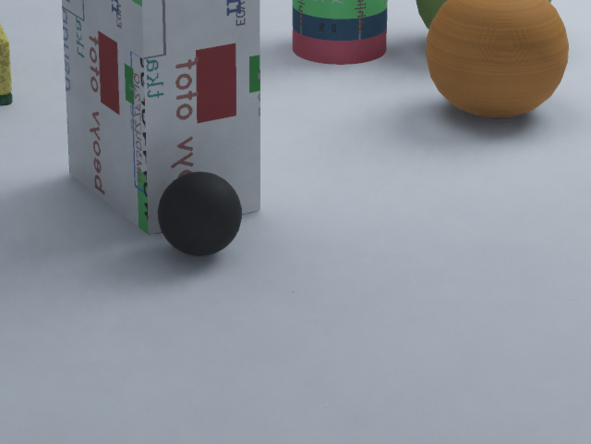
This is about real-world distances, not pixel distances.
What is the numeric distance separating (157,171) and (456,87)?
212mm

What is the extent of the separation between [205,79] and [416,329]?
168mm

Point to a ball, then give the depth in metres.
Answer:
(199, 214), 0.909 metres

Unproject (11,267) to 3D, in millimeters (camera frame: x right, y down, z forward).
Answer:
(-133, 21, 920)

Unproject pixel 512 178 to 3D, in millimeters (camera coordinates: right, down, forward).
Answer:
(113, -23, 1024)

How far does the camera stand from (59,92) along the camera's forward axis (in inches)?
44.99

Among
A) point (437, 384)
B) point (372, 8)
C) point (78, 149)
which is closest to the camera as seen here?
point (437, 384)

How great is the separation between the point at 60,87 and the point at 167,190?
0.250 m

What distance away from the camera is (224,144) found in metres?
0.957

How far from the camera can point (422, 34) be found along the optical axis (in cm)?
124.4

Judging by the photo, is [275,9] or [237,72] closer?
[237,72]

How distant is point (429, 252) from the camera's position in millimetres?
938

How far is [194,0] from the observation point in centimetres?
92.0

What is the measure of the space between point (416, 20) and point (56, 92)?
0.258 m

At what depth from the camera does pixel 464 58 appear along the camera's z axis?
3.504 feet

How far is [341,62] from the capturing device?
1189 mm

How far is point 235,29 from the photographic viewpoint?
0.937 metres

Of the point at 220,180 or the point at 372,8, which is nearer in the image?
the point at 220,180
